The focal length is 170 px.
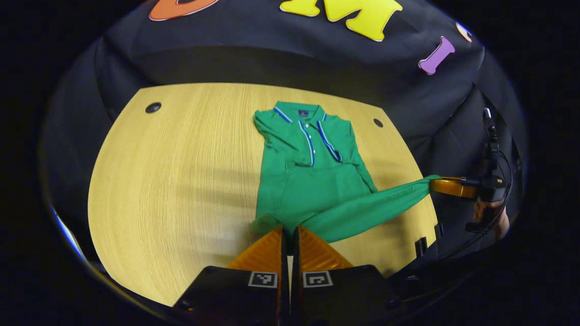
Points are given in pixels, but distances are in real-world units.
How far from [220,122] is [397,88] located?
0.720 m

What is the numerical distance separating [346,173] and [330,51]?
0.431 metres

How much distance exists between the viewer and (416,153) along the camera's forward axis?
77.6 cm

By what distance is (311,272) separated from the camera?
0.069 meters

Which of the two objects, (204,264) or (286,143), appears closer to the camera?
(204,264)

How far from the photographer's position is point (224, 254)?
0.250 meters

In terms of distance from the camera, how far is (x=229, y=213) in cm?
29.9

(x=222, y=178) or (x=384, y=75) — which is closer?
(x=222, y=178)

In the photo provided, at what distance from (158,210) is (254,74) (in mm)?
510

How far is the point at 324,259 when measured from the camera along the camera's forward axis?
9.0 cm

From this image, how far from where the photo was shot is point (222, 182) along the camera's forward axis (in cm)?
33.1

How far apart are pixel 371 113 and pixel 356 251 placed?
2.142 ft

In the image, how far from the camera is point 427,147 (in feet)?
2.293

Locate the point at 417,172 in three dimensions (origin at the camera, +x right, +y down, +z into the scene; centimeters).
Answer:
(57.5, 5.1, 57.4)

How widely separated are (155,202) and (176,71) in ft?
1.458

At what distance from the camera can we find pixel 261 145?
1.351 feet

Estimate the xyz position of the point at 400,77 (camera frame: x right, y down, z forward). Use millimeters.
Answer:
(459, -407, 469)

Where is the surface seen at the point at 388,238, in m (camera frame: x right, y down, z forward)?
(0.291, 0.255, 0.369)

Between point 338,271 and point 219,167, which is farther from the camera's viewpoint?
point 219,167

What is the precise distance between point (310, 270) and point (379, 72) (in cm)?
67.9

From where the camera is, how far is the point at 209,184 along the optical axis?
1.050ft

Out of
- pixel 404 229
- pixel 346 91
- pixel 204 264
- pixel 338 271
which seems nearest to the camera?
pixel 338 271

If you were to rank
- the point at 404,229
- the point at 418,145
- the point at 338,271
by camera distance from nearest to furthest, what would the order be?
the point at 338,271, the point at 404,229, the point at 418,145
